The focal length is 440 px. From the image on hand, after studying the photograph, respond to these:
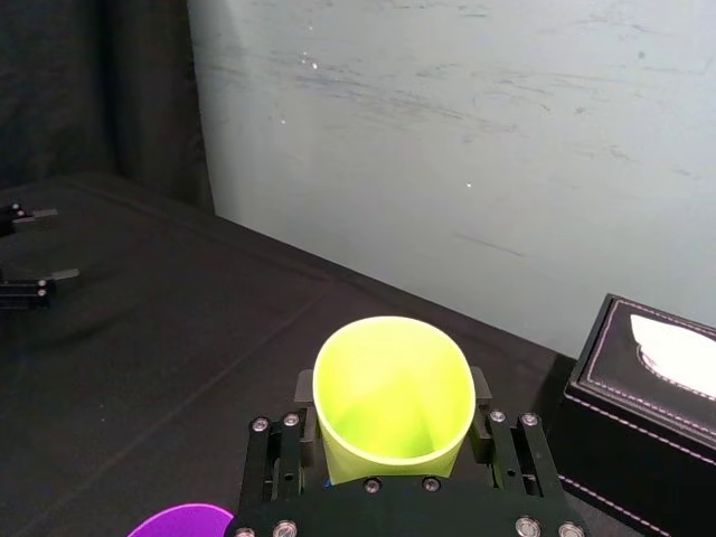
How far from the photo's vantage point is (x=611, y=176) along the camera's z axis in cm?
57.1

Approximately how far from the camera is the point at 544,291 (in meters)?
0.694

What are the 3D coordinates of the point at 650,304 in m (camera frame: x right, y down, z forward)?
(0.400, 0.041, 0.607)

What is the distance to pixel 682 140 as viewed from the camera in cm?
51.2

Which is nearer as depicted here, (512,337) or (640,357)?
(640,357)

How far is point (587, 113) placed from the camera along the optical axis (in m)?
0.557

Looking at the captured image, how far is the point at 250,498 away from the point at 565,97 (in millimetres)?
602

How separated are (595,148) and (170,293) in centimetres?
55.7

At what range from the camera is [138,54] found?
0.764m

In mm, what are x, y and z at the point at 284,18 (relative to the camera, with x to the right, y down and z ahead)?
(-136, -453, 769)

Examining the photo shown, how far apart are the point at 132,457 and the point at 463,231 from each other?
1.873 ft

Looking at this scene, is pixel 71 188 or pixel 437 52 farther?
pixel 71 188

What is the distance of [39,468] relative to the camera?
0.312m

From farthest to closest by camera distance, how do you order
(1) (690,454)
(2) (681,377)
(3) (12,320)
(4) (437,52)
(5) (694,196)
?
(4) (437,52)
(5) (694,196)
(3) (12,320)
(2) (681,377)
(1) (690,454)

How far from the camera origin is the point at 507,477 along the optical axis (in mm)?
142

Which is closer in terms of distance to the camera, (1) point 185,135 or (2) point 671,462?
(2) point 671,462

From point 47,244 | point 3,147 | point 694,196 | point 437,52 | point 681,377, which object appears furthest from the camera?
point 3,147

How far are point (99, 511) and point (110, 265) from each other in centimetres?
33.0

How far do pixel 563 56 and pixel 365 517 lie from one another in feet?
1.983

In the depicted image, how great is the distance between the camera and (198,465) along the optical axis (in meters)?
0.319

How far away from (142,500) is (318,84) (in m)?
0.698

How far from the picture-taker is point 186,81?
0.824 meters

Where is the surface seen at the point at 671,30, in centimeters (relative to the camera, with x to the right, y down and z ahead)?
(33.8, -26.8, 47.8)
